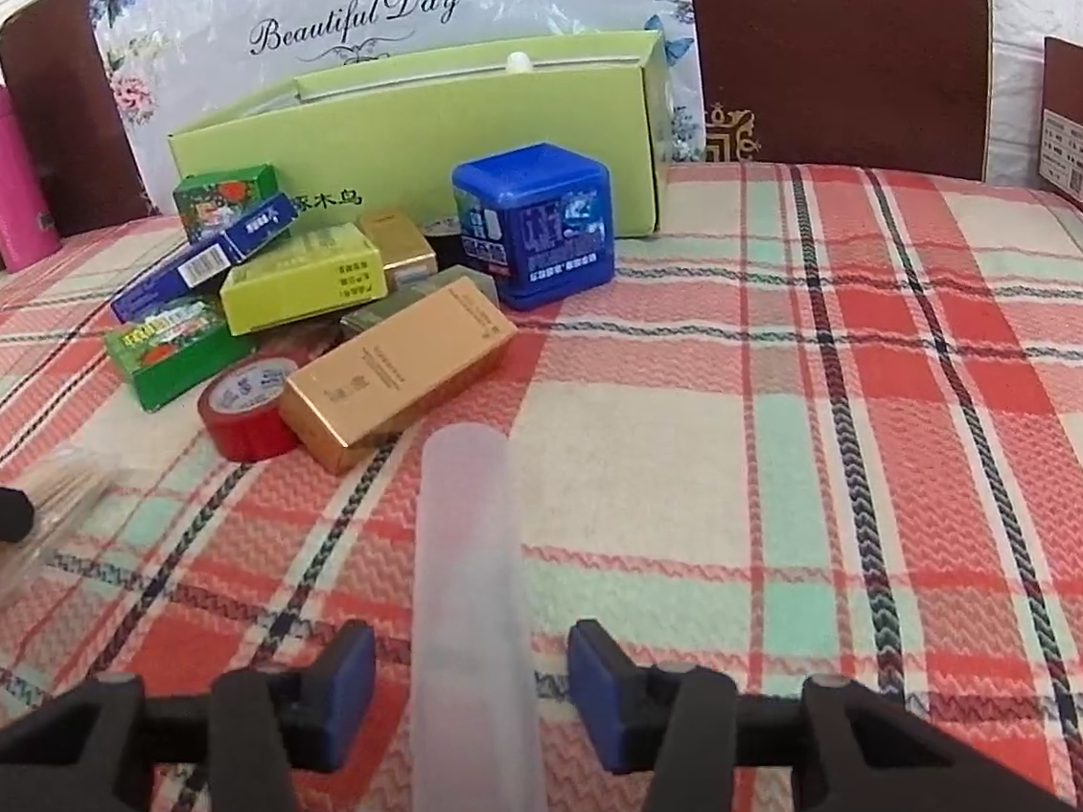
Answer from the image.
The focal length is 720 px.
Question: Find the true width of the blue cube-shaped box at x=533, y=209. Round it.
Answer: Looks like 3 inches.

